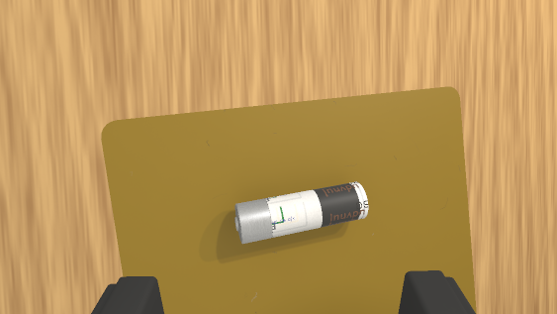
The extra depth of point (433, 194) over the battery near (300, 211) is 4 centimetres.
The nearer to the camera, of point (440, 121) and point (202, 284), is point (202, 284).
The photo places point (451, 263) at a depth of 23 centimetres.
Point (266, 272) appears at a camera distance of 20 centimetres.
Point (148, 34) lies at roughly 18 centimetres from the camera.
